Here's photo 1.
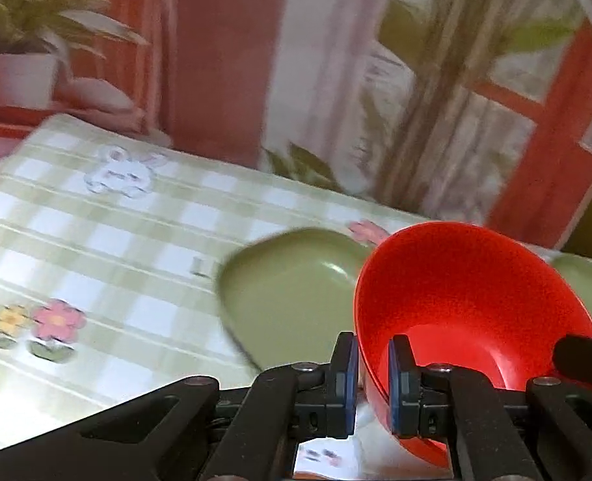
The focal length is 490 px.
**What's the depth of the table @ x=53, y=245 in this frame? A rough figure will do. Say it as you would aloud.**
three hundred eighty millimetres

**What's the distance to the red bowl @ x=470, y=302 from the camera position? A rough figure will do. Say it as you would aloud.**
two hundred fifteen millimetres

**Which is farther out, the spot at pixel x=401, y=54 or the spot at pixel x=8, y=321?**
the spot at pixel x=401, y=54

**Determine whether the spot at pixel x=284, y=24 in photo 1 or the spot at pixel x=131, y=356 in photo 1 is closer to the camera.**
the spot at pixel x=131, y=356 in photo 1

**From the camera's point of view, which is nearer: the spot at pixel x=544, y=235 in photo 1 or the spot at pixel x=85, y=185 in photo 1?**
the spot at pixel x=85, y=185 in photo 1

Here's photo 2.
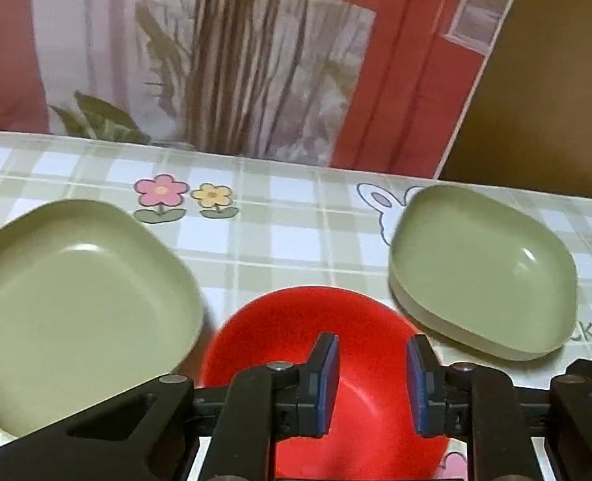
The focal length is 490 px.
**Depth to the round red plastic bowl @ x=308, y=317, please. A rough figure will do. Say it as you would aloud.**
two hundred forty millimetres

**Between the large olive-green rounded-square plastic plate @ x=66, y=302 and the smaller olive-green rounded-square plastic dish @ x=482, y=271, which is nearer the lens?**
the large olive-green rounded-square plastic plate

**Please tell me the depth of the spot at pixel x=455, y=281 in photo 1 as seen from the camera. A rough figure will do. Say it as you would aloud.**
two hundred twelve millimetres

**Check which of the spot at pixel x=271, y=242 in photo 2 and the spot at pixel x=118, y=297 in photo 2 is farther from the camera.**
the spot at pixel x=271, y=242 in photo 2

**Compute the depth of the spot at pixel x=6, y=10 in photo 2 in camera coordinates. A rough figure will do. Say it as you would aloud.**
three hundred seven millimetres

